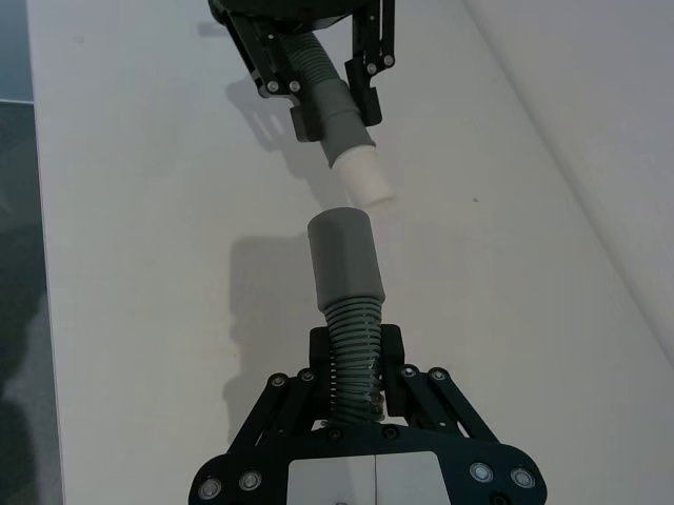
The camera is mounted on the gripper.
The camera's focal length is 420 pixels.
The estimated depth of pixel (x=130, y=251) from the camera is 22 centimeters.
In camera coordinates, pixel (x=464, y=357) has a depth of 28 centimeters.
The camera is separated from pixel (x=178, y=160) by 26 centimeters.
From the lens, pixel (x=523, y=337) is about 30 centimeters away.
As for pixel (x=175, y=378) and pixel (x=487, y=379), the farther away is pixel (x=487, y=379).
